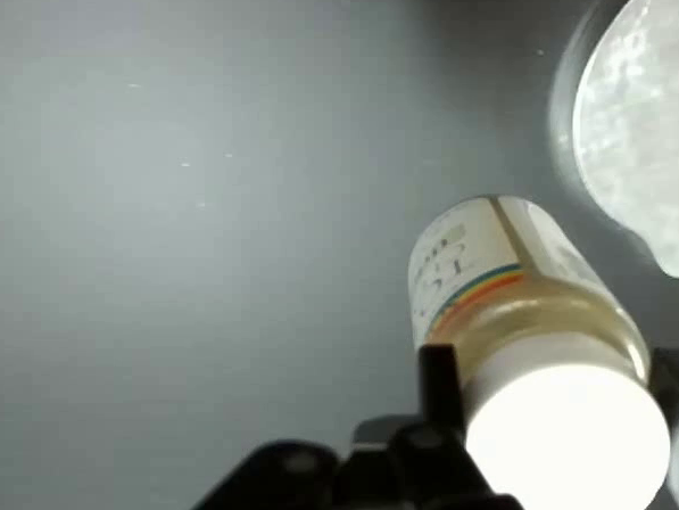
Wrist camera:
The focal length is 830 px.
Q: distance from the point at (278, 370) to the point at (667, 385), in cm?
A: 31.8 centimetres
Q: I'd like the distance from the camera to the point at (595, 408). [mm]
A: 151 millimetres
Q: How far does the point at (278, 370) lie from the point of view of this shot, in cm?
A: 45.1 centimetres
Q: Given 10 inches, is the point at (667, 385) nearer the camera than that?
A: yep
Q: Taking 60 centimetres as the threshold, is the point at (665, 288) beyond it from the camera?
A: nope
